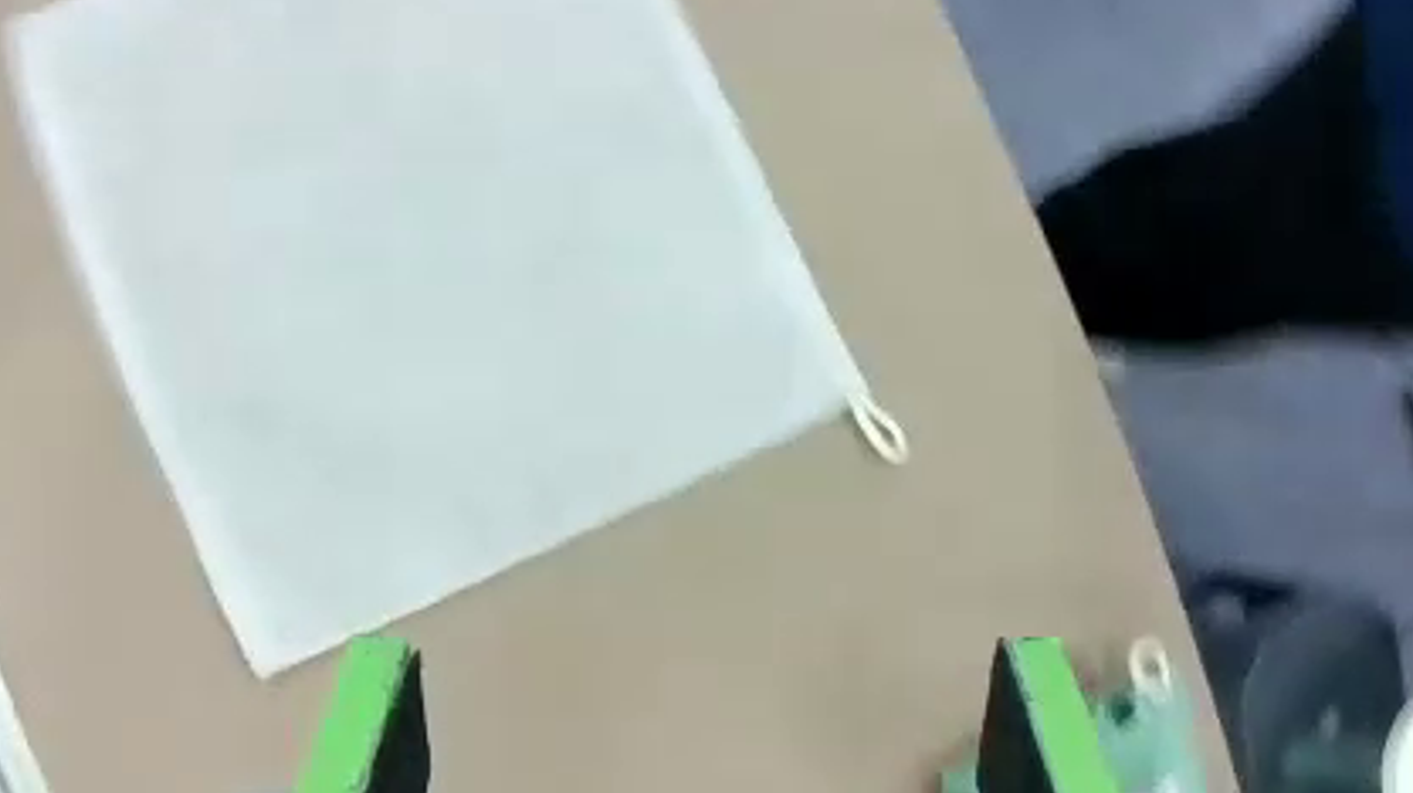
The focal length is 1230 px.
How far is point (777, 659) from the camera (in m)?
0.60
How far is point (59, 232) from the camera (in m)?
0.55
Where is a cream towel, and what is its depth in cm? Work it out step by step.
Pixel: (432, 221)
Endpoints: (112, 361), (726, 98)
Size in pixels = sqrt((726 - 112)**2 + (361 - 98)**2) = 668 px
Real size ~ 34.1 cm
Distance = focal length * real size / size in pixels = 1230 * 34.1 / 668 = 62.8 cm
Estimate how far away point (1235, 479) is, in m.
1.72
